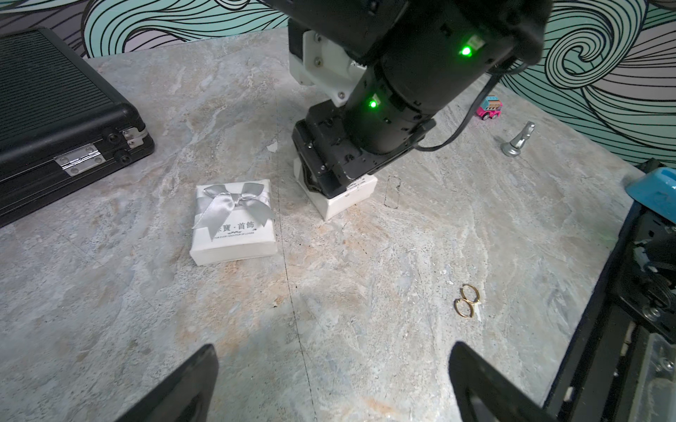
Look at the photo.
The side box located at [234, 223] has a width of 2.8 in.
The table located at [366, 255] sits 10.7 in from the camera.
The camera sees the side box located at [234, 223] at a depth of 8.8 in.
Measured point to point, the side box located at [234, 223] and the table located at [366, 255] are 5.7 in apart.
